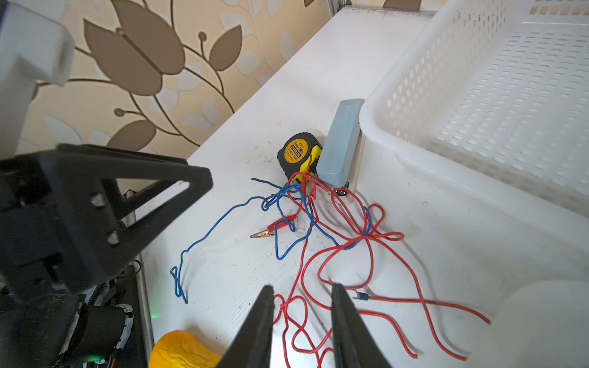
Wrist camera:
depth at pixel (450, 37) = 24.1 cm
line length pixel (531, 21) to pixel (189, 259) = 61.4 cm
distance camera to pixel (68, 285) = 10.5 cm
